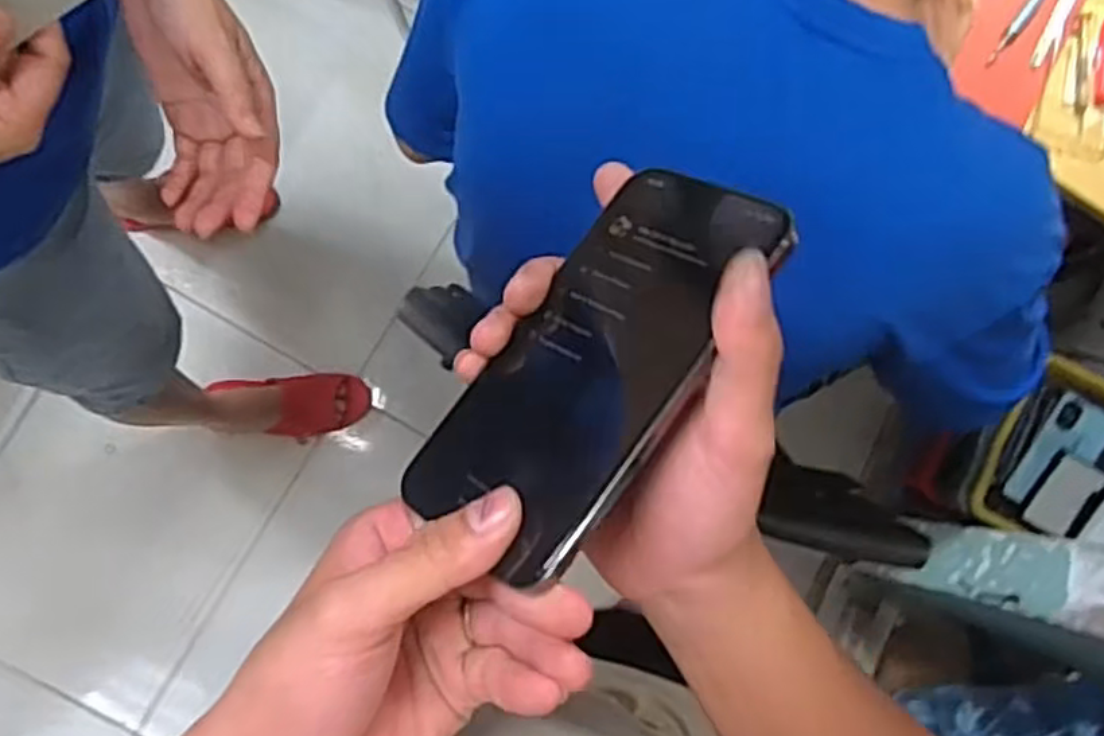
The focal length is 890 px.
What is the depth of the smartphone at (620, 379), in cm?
31.6
